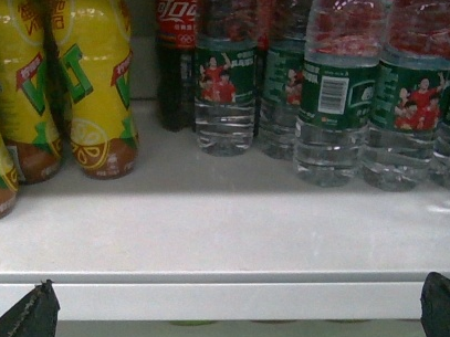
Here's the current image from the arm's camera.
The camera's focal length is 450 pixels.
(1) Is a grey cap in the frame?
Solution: no
